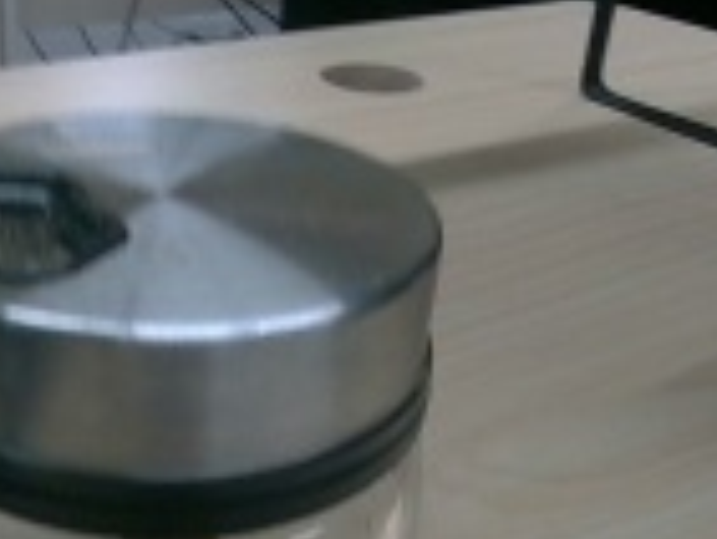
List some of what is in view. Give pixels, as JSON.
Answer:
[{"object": "steel lid", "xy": [160, 388]}]

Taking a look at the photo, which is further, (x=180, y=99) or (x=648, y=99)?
(x=648, y=99)

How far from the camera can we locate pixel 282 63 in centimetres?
61.9

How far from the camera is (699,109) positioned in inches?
23.92

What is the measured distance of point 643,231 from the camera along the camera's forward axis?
0.45 meters

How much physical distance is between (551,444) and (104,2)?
1573 millimetres

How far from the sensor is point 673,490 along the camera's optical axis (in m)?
0.29

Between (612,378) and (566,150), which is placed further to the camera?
(566,150)

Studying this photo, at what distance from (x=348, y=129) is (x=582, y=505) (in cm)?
28.3

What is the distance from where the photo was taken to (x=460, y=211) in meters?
0.45

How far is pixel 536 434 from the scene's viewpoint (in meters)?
0.31

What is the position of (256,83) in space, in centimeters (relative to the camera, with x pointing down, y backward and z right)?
(-9.4, -57.6, -5.4)

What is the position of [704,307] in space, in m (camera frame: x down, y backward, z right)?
(0.014, -0.394, 0.116)

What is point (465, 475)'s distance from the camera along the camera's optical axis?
28.6 centimetres

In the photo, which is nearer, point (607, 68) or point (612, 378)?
point (612, 378)

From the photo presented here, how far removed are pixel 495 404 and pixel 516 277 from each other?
0.09m

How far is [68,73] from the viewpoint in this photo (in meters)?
0.56

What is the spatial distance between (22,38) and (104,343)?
1.68 m
